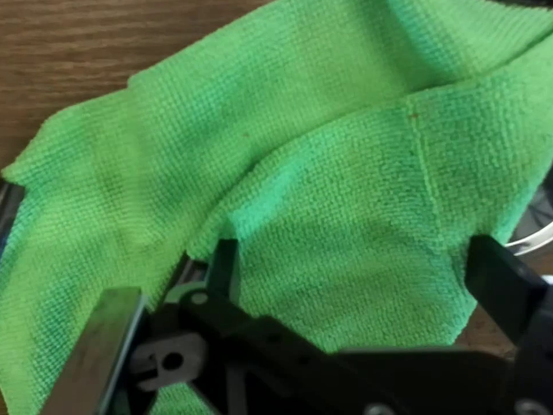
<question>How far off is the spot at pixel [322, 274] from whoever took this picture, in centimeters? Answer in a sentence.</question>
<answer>The depth of the spot at pixel [322, 274] is 15.8 centimeters.</answer>
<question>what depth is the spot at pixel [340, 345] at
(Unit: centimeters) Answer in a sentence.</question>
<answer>The spot at pixel [340, 345] lies at roughly 16.4 centimeters from the camera.</answer>
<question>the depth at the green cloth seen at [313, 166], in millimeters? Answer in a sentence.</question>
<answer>From where the picture was taken, the green cloth seen at [313, 166] is about 148 millimeters away.</answer>
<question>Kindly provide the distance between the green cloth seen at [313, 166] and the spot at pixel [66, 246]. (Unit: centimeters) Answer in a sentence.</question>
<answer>The distance from the green cloth seen at [313, 166] to the spot at pixel [66, 246] is 9.5 centimeters.</answer>
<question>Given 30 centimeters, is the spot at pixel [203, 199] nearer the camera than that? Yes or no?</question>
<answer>Yes.</answer>
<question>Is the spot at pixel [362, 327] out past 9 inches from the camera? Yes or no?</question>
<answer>No.</answer>
